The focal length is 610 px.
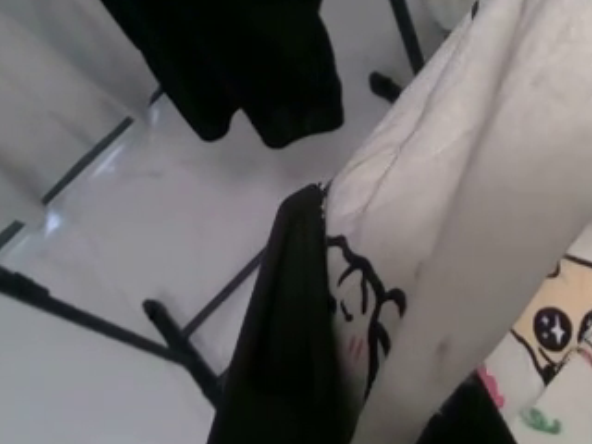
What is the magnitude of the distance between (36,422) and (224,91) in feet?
3.02

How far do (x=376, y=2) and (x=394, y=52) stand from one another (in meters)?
0.18

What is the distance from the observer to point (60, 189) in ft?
5.27

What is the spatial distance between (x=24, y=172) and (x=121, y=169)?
24.8cm

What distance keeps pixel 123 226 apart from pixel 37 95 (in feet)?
1.27

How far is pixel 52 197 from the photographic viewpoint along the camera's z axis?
1.60m

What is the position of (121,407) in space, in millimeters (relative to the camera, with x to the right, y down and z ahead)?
(-377, 403, 1277)

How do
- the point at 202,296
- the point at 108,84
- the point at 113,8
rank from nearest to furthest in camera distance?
the point at 113,8 → the point at 202,296 → the point at 108,84

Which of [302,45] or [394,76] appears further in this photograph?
[394,76]

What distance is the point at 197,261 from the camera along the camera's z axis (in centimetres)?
136.8

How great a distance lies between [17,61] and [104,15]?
0.770ft

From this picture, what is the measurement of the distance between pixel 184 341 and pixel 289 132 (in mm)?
549

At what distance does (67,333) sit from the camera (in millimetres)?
1414

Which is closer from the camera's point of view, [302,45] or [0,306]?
[302,45]

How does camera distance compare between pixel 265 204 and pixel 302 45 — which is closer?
pixel 302 45

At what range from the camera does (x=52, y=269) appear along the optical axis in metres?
1.52

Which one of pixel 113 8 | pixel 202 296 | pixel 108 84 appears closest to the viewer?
pixel 113 8

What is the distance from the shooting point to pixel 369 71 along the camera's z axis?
140.9 cm

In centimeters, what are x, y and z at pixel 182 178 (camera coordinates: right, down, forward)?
(-28.4, -10.7, 149.1)

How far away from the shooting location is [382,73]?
139.0cm

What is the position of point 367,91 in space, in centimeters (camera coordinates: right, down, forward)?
(16.4, -30.0, 138.8)

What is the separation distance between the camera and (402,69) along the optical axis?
1.37m

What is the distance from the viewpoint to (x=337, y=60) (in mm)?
1458
